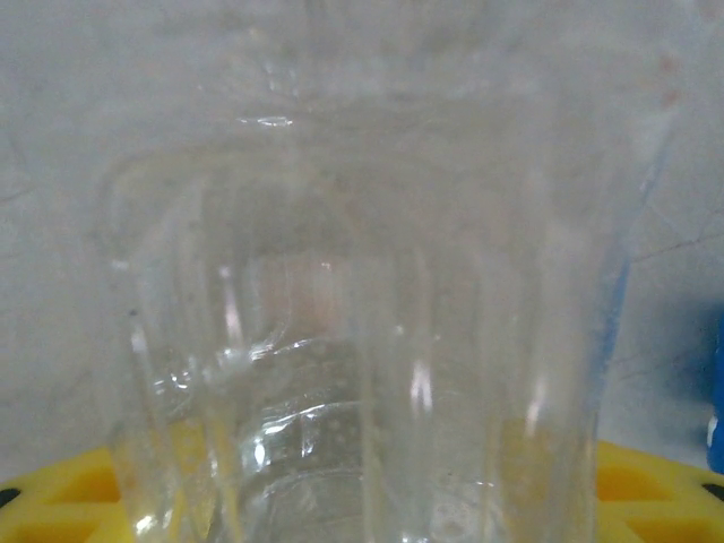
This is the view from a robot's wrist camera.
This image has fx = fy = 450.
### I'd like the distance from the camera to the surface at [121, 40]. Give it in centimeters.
8.8 centimeters

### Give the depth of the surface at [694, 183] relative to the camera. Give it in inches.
4.7 inches

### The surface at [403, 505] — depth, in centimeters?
10.4 centimeters

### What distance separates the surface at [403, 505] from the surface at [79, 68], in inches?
4.6 inches

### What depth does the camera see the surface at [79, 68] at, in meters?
0.087 meters

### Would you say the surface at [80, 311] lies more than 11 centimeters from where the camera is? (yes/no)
No

